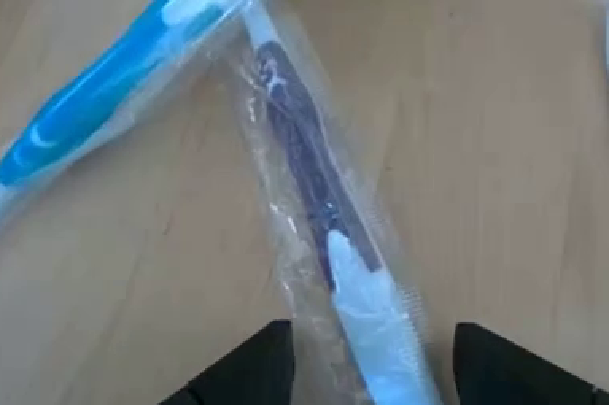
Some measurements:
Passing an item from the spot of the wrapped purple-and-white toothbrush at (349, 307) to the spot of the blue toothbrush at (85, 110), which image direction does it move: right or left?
left

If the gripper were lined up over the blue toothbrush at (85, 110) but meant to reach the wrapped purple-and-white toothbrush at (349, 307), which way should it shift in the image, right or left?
right

